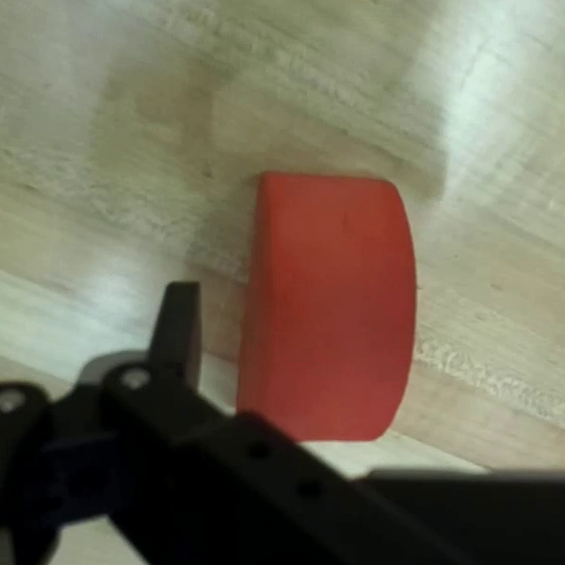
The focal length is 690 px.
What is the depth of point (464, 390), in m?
0.224
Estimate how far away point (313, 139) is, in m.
0.183
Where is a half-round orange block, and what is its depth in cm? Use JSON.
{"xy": [329, 313], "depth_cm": 15.4}
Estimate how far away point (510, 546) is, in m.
0.082
